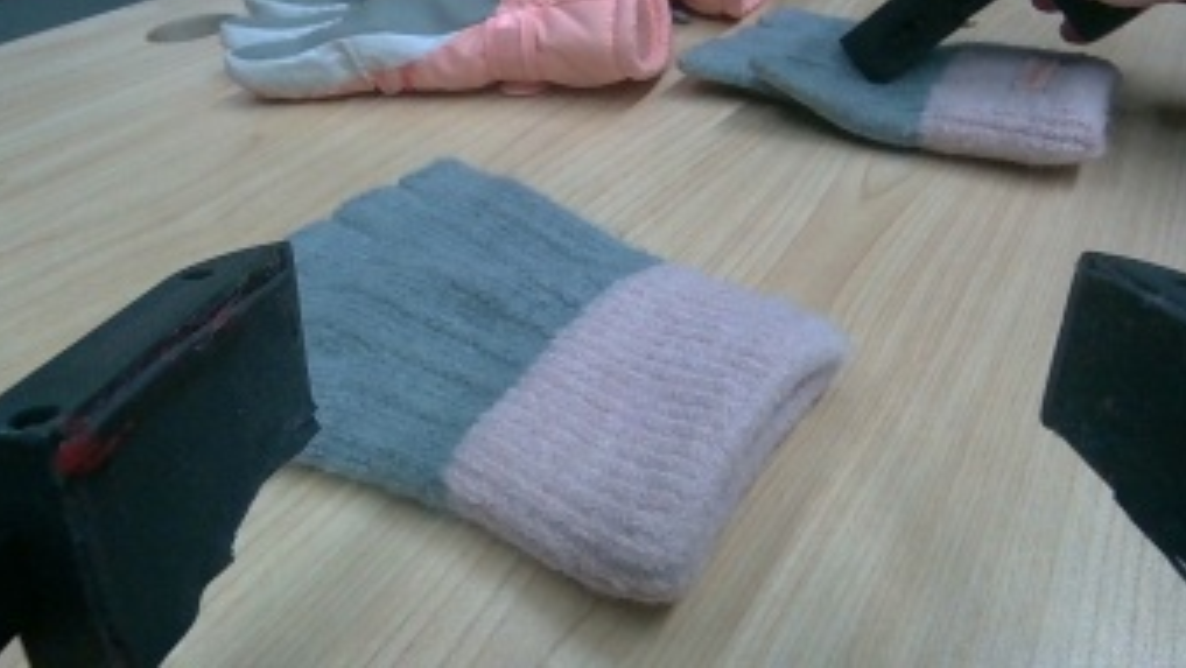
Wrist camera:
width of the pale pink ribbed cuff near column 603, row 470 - 5.3 cm
